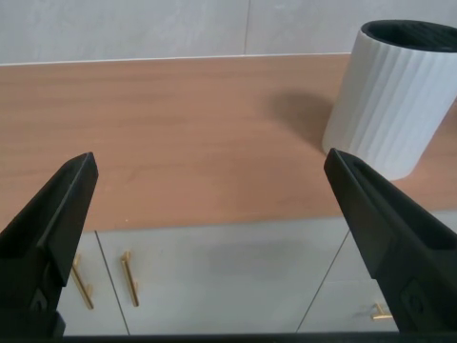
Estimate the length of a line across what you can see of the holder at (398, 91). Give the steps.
True size: about 14.1 cm
Edge pixels: (348, 69), (446, 113)
Apparent size = sqrt((446 - 348)^2 + (113 - 69)^2) = 107 px
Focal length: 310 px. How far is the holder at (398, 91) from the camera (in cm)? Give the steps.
Depth = focal length * true size / apparent size = 310 * 14.1 / 107 = 40.9 cm
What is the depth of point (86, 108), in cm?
65.6
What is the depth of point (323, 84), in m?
0.76
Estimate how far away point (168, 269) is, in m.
0.52
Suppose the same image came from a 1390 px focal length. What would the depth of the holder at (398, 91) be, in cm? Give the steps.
Depth = focal length * true size / apparent size = 1390 * 14.1 / 107 = 183.2 cm
